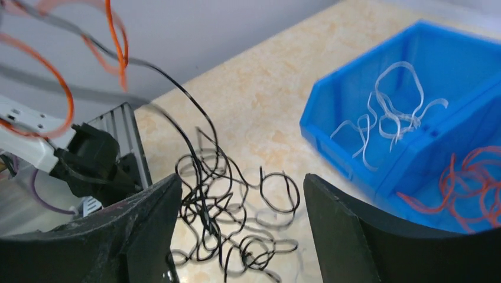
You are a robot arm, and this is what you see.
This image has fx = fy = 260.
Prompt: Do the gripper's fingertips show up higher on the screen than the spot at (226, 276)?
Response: Yes.

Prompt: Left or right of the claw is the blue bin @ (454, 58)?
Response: Right.

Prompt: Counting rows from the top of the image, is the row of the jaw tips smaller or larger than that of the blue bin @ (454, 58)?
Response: Larger.

